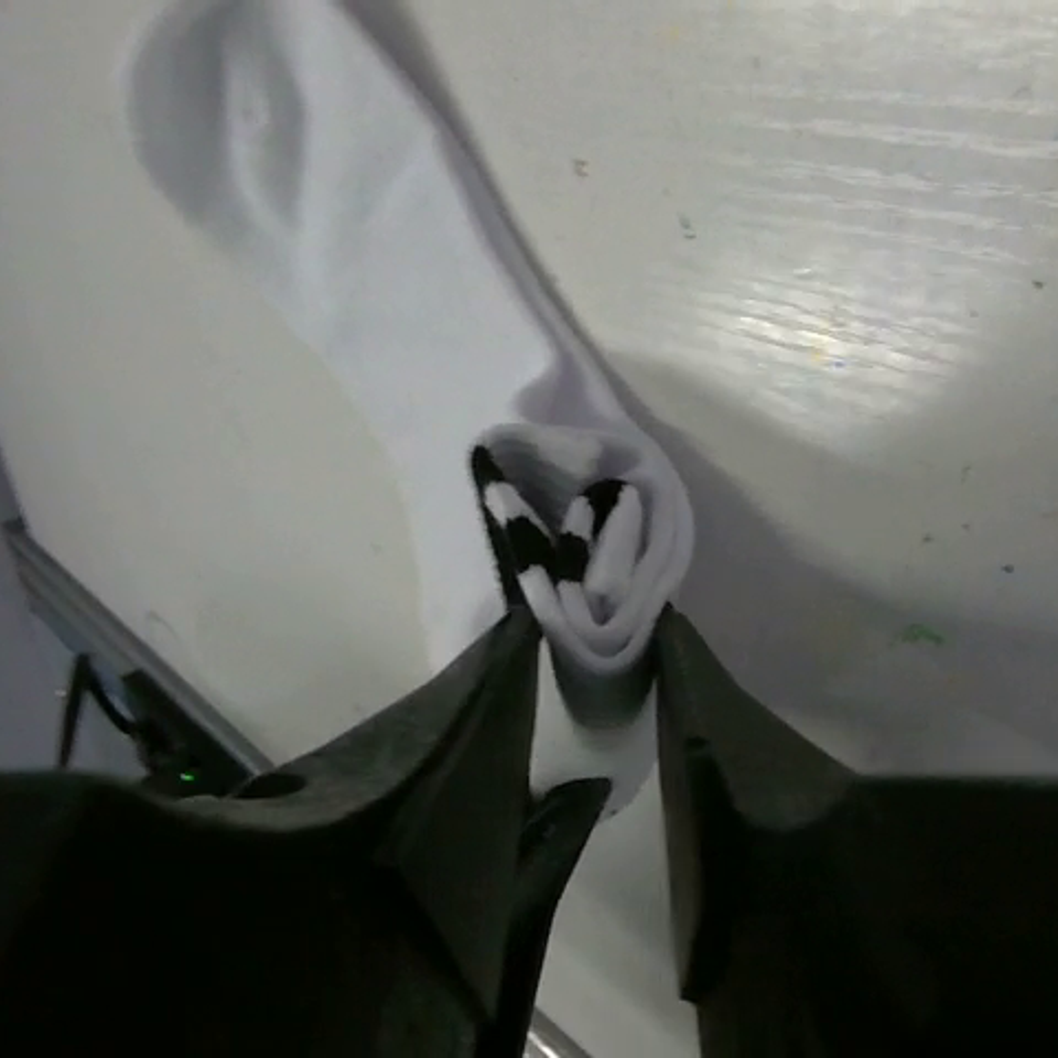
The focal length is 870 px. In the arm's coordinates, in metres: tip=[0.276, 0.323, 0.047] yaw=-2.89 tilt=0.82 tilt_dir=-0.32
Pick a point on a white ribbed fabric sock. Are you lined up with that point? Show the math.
White ribbed fabric sock: pixel (287, 137)
Where the gripper would land if lowered vertically: (713, 561)
Offset right in the picture ≈ -0.121 m
Offset up in the picture ≈ 0.075 m
Picture right, in the arm's axes = (cos(yaw), sin(yaw)) = (cos(-2.89), sin(-2.89)) = (-0.969, -0.249)
Picture up, in the arm's axes = (-sin(yaw), cos(yaw)) = (0.249, -0.969)
Move = offset right * picture right + offset up * picture up = -0.121 * (-0.969, -0.249) + 0.075 * (0.249, -0.969) = (0.136, -0.043) m
Goal = tip + move = (0.276, 0.323) + (0.136, -0.043) = (0.412, 0.280) m
Length of the move = sqrt(0.136^2 + (-0.043)^2) = 0.143 m
Lined up (within 0.02 m)? 0.143 >= 0.02, so no
